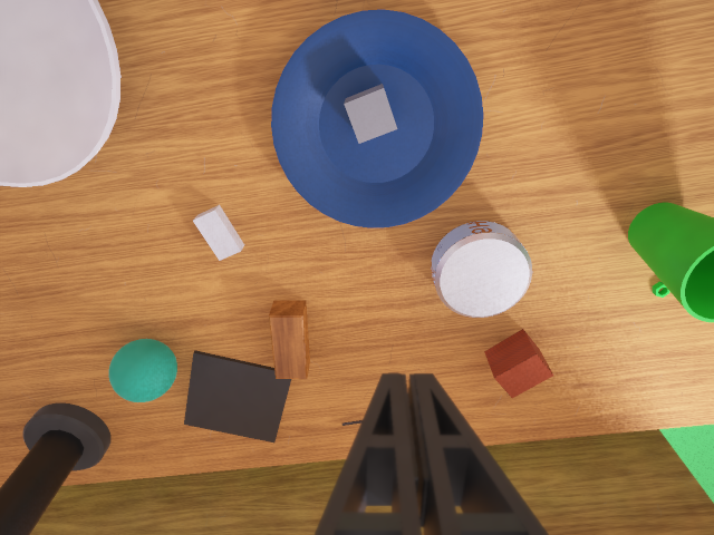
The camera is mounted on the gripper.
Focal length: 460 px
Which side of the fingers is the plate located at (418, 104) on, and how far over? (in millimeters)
36 millimeters to the right.
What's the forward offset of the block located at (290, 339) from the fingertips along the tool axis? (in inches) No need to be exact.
Approximately 11 inches.
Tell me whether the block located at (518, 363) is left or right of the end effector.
Right.
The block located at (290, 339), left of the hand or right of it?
Left.
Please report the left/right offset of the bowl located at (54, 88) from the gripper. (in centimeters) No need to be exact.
25 centimeters to the left.
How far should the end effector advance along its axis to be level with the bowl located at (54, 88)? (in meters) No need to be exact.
Approximately 0.31 meters.
